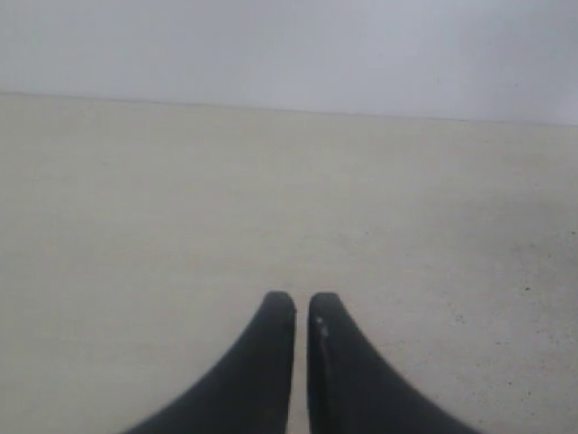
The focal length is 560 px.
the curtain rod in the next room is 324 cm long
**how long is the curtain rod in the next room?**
324 cm

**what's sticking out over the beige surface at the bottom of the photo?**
two dark gripper fingers

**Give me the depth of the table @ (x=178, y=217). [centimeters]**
48.2 cm

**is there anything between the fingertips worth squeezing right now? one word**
no

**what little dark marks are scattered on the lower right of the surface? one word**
specks

